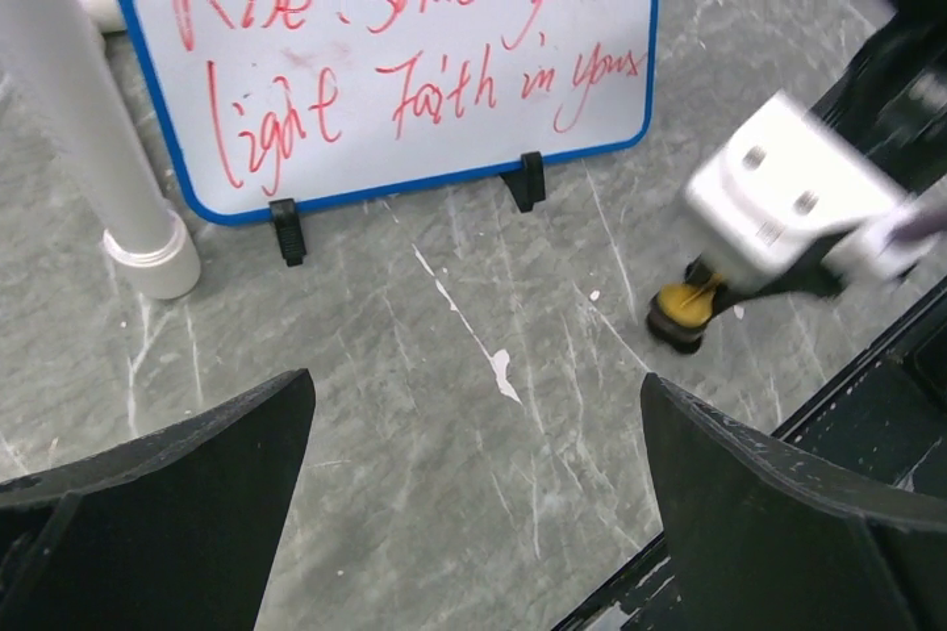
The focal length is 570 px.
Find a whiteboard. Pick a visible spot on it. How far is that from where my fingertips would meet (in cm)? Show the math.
Where the fingertips would meet: pixel (476, 386), depth ≈ 14.9 cm
Whiteboard: pixel (336, 101), depth ≈ 29.9 cm
Forward = object depth - fingertip depth = 29.9 - 14.9 = 15.0 cm
Right of the fingertips ≈ -8.0 cm
Down from the fingertips ≈ -13.2 cm
Straight-line distance = √(forward² + right² + down²) = √(15.0² + (-8.0)² + (-13.2)²) = 21.5 cm
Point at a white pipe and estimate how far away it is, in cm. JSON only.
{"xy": [38, 33], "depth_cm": 15.4}
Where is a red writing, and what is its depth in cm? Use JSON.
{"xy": [425, 101], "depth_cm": 32.1}
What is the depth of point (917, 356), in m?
0.402
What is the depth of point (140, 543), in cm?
7.7
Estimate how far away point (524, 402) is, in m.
0.323
